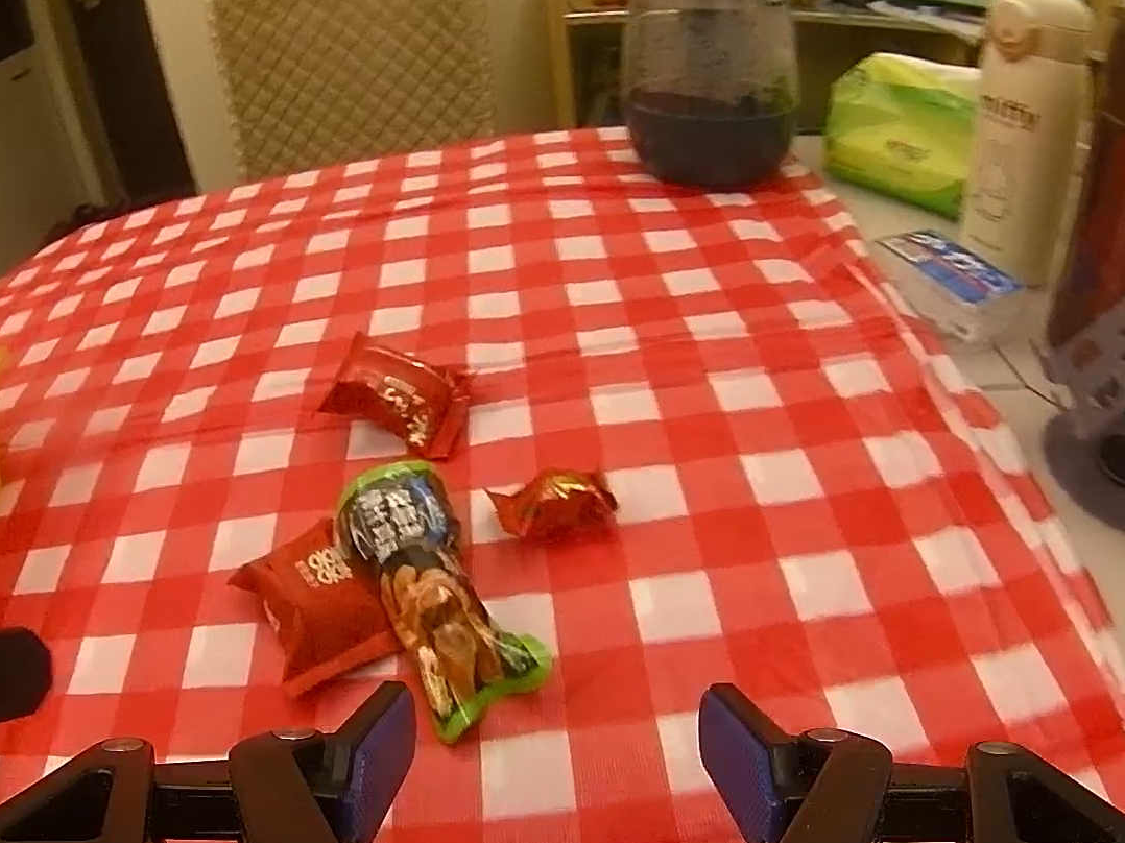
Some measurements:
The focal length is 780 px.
the long green-edged snack bar near (433, 589) vs the small red candy near (552, 507) farther = small red candy
distance the checked tablecloth near (767, 374) to the small red candy near (552, 507) (cm) = 13.2
the checked tablecloth near (767, 374) depth (cm) = 34.6
which nearer the red packet near (315, 600) or the dark jar near (711, 81) = red packet
